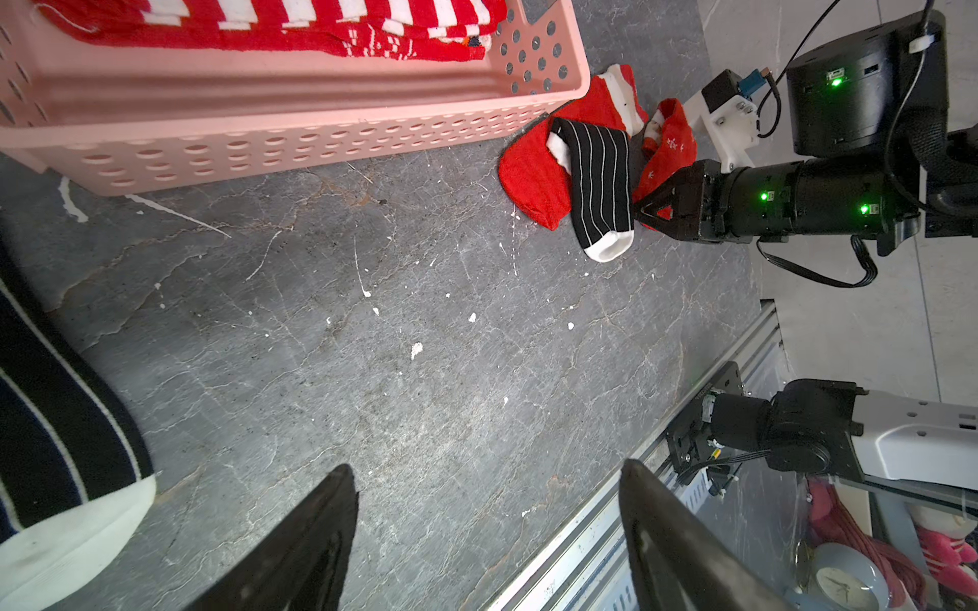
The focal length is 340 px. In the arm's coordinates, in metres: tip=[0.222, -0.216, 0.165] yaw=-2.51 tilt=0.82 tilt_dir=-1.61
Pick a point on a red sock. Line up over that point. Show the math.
Red sock: at (535, 179)
Where the gripper would land: (357, 406)
Gap right in the picture ≈ 0.144 m
Gap up in the picture ≈ 0.177 m
Picture right, in the arm's axes = (cos(yaw), sin(yaw)) = (cos(-2.51), sin(-2.51)) = (-0.807, -0.590)
Picture up, in the arm's axes = (-sin(yaw), cos(yaw)) = (0.590, -0.807)
Move = gap right × picture right + gap up × picture up = 0.144 × (-0.807, -0.590) + 0.177 × (0.590, -0.807) = (-0.012, -0.228) m
New position = tip + move = (0.222, -0.216) + (-0.012, -0.228) = (0.210, -0.444) m
Distance to move = √((-0.012)² + (-0.228)²) = 0.228 m
Lined up to begin with (within 0.02 m)? 0.228 ≥ 0.02, so no
